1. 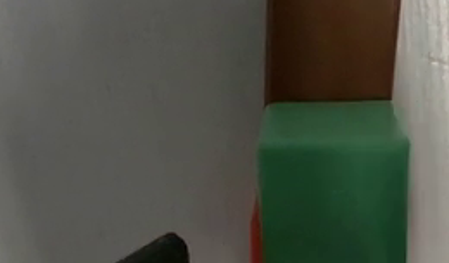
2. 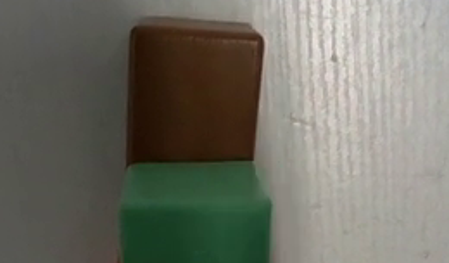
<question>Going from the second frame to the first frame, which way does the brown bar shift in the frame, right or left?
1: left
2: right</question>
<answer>2</answer>
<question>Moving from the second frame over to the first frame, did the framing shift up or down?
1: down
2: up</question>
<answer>1</answer>
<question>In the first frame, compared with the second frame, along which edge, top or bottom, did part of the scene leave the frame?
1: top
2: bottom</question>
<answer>1</answer>
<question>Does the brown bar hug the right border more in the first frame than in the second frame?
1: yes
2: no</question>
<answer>1</answer>
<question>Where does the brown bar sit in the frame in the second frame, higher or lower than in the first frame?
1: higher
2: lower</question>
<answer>2</answer>
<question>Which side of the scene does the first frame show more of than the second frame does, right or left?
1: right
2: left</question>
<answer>2</answer>
